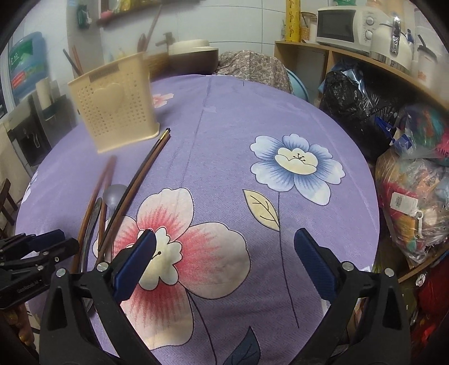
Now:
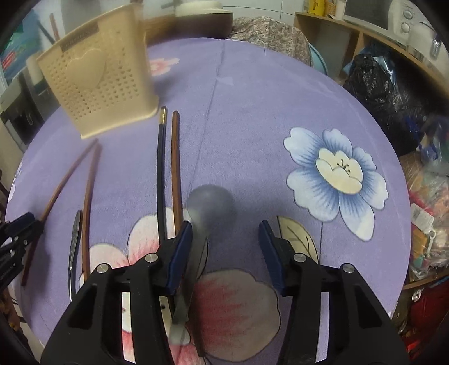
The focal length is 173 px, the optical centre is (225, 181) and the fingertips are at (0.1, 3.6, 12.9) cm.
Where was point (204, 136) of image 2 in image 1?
[193, 147]
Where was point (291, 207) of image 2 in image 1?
[253, 184]
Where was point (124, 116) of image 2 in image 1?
[134, 135]
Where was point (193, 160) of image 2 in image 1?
[185, 161]
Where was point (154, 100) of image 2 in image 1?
[156, 125]
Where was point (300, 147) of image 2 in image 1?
[263, 148]
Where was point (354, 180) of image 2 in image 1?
[308, 165]
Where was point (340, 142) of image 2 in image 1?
[298, 142]
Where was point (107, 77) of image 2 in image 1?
[123, 105]
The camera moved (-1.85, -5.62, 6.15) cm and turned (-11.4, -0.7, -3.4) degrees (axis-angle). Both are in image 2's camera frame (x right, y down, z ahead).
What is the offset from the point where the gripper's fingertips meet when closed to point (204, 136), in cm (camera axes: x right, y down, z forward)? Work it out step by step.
Match in image 1: (193, 147)
Lens distortion: small
Corrected for the turn = (193, 147) rotated by (11.4, 0.7, 3.4) degrees = (196, 107)
Parallax in y = 107 − 136 = -29 px
Pixels from centre = 107 − 181 = -74 px
Depth = (focal length × move down − pixels from centre × move ahead) / parallax = (173 × (-5.62) − (-74) × 6.15) / (-29) = (-972.26 − (-455.1)) / (-29) = -517.16 / (-29) = 17.8 cm
Right of the camera ≈ -2.2 cm
Down from the camera ≈ -4.8 cm
Offset = (right, down, depth) − fingertips = (-2.2, -4.8, 17.8) − (0.1, 3.6, 12.9) = (-2.3, -8.4, 4.9) cm
Between the fingers? no
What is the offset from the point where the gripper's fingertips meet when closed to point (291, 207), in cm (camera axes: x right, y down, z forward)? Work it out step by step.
Match in image 1: (253, 184)
Lens distortion: small
Corrected for the turn = (253, 184) rotated by (11.4, 0.7, 3.4) degrees = (256, 151)
Parallax in y = 151 − 207 = -56 px
Pixels from centre = 151 − 181 = -30 px
Depth = (focal length × move down − pixels from centre × move ahead) / parallax = (173 × (-5.62) − (-30) × 6.15) / (-56) = (-972.26 − (-184.5)) / (-56) = -787.76 / (-56) = 14.1 cm
Right of the camera ≈ 5.8 cm
Down from the camera ≈ 2.3 cm
Offset = (right, down, depth) − fingertips = (5.8, 2.3, 14.1) − (0.1, 3.6, 12.9) = (5.7, -1.3, 1.2) cm
Between the fingers? no
